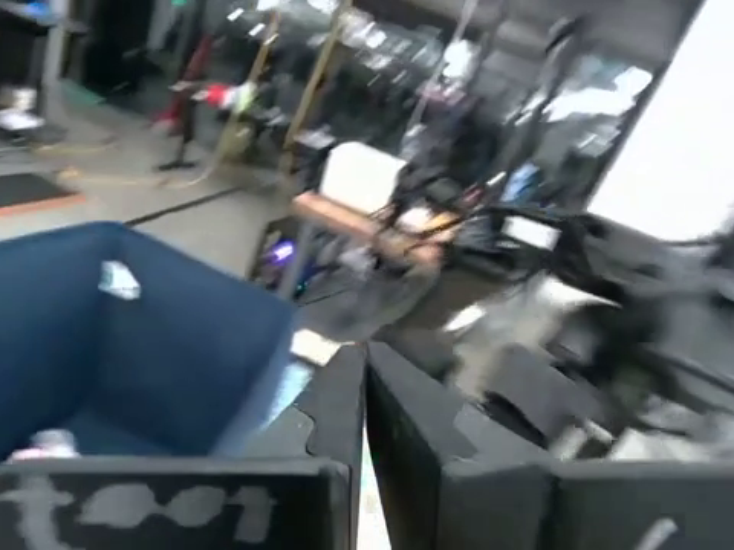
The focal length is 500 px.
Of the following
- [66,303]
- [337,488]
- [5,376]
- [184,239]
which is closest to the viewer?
[337,488]

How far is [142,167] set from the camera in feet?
14.520

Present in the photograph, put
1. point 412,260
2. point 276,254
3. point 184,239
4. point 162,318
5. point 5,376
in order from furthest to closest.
point 184,239 → point 276,254 → point 412,260 → point 162,318 → point 5,376

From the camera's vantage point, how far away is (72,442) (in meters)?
0.564

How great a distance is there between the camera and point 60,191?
3.279 m

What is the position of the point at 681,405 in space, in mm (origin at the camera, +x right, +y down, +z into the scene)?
(179, 75, 298)

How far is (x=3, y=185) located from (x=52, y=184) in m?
0.366

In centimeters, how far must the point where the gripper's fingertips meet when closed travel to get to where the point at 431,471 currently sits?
4.8

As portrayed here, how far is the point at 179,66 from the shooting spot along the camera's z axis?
15.718ft

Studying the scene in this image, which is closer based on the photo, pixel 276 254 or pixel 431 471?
pixel 431 471

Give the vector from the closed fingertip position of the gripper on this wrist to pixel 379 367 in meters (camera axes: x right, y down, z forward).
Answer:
(0.002, -0.003, -0.018)

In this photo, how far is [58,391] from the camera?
552mm

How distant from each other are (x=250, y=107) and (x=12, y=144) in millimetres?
1976

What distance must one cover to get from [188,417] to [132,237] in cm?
23.0

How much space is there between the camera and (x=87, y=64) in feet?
16.485

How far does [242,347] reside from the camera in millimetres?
559

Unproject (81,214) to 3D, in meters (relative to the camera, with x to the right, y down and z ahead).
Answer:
(-1.892, -0.402, 3.116)

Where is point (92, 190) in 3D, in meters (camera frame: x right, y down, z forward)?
(-2.059, -0.638, 3.532)

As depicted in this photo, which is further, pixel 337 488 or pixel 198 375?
pixel 198 375

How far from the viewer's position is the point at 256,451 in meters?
0.060

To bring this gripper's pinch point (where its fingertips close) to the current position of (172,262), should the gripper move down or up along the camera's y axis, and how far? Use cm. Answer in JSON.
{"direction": "up", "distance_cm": 3.5}

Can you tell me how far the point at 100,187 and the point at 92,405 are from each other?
3.594m

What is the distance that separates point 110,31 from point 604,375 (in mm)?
5914

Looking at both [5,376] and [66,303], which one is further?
[66,303]

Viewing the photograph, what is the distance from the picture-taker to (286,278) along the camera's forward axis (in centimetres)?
234.7

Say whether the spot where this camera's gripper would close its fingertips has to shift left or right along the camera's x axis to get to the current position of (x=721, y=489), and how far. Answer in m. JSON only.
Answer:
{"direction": "right", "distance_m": 0.025}

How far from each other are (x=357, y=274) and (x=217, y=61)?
2.576 m
